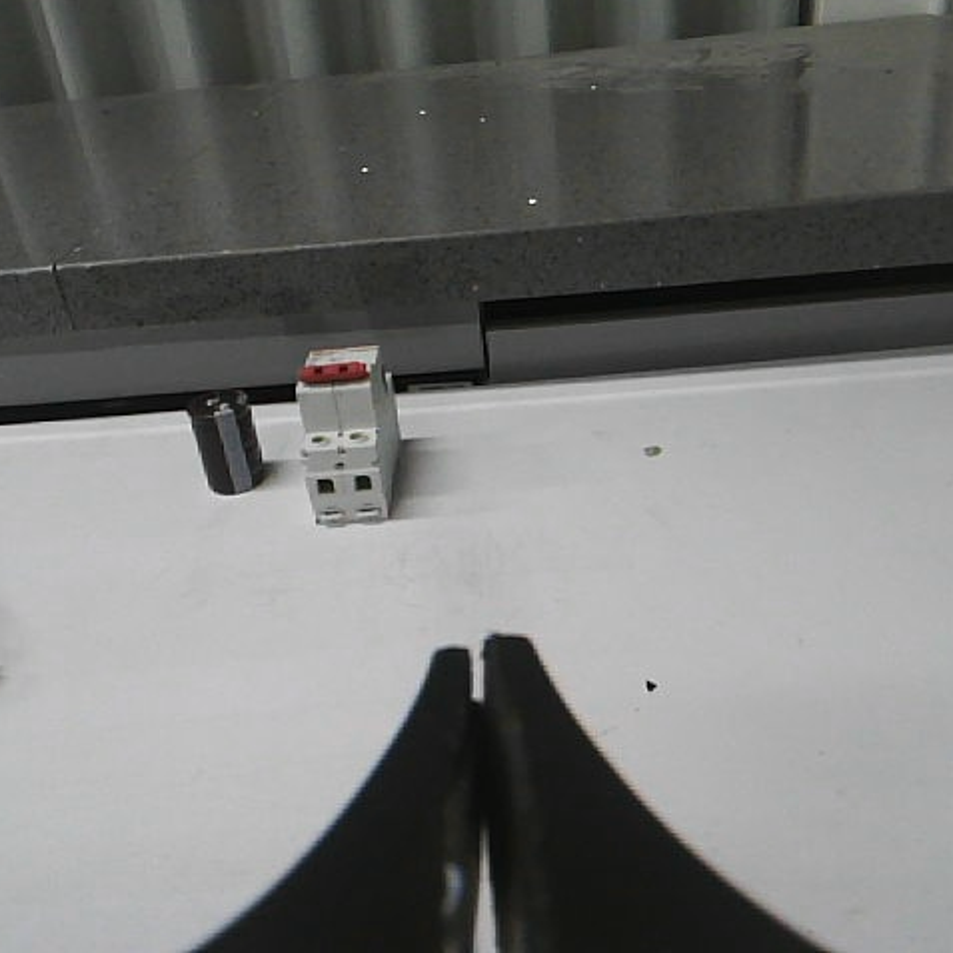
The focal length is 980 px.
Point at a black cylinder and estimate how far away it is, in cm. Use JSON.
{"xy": [220, 414], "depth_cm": 48.1}
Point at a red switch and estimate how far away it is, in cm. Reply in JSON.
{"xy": [344, 372], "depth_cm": 45.2}
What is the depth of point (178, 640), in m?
0.41
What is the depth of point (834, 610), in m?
0.38
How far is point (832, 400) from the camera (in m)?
0.53
